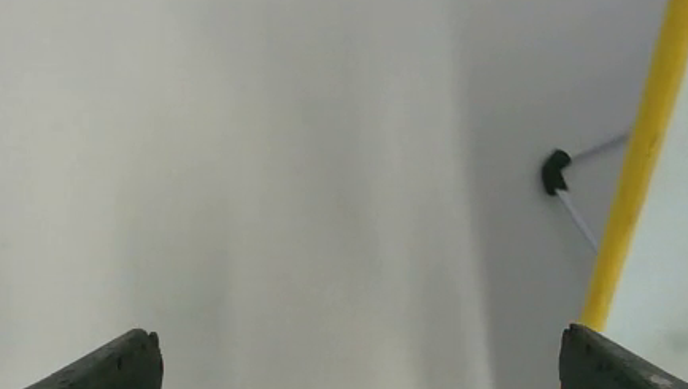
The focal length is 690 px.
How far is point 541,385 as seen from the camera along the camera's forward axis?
0.32m

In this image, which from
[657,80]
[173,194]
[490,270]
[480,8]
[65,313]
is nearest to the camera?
[657,80]

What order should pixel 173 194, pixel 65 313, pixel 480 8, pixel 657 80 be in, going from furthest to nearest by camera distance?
pixel 480 8, pixel 173 194, pixel 65 313, pixel 657 80

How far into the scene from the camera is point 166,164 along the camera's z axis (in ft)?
1.01

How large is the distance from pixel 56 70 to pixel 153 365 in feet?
0.68

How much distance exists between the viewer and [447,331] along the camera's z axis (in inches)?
12.44

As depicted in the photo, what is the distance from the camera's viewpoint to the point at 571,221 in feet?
1.16

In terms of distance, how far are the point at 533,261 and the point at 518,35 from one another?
12.8 centimetres

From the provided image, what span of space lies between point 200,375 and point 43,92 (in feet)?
0.46

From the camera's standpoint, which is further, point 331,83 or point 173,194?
point 331,83

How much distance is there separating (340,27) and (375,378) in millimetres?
175

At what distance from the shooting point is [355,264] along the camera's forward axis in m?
0.32

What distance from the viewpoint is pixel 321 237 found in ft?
1.03

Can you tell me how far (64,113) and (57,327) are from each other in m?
0.09

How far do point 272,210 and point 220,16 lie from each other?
99 millimetres

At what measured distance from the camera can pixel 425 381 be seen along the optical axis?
0.30m

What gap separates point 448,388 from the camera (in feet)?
1.01

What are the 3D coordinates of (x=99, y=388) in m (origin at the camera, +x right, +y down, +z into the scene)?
(-0.041, 0.032, 0.113)

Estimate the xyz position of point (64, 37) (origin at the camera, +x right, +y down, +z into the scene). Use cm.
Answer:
(-12.3, -6.9, 31.4)

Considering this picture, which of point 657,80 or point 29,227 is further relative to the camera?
point 29,227

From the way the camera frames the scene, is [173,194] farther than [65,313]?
Yes

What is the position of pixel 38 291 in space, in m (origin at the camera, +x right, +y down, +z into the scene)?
(-0.122, 0.039, 0.276)

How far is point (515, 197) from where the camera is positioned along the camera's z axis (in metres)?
0.35
